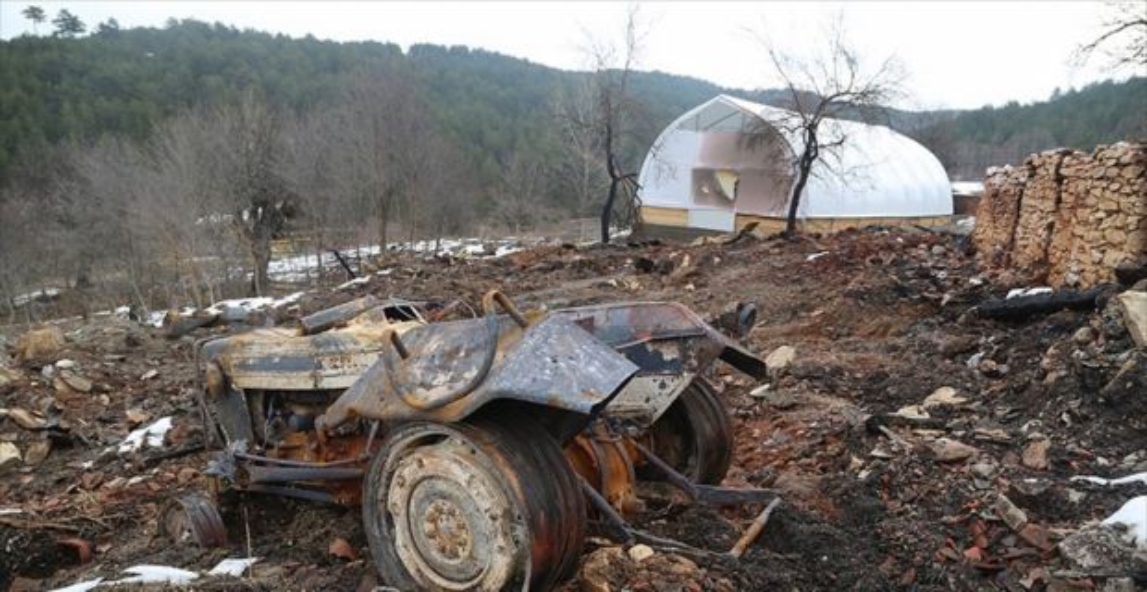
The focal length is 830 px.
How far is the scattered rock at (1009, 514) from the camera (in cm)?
413.7
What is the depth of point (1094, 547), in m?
3.561
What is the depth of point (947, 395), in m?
6.840
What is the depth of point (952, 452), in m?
5.141
